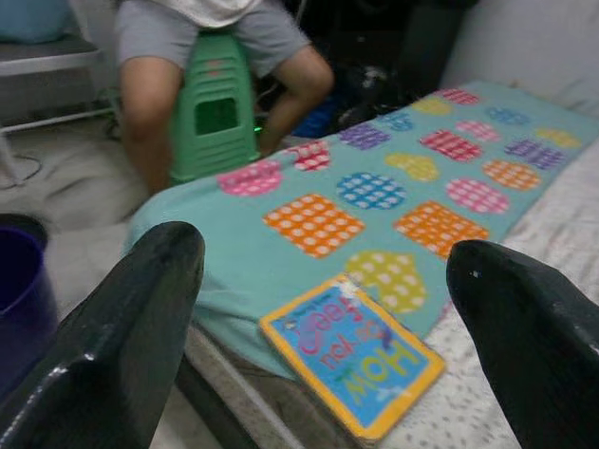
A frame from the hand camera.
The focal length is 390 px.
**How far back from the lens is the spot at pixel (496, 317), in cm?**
8.0

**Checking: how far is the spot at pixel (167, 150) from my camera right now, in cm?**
98.5

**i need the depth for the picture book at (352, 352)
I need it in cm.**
46.8

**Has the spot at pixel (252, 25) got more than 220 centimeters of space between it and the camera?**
no

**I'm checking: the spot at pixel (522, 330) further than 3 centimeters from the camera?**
yes

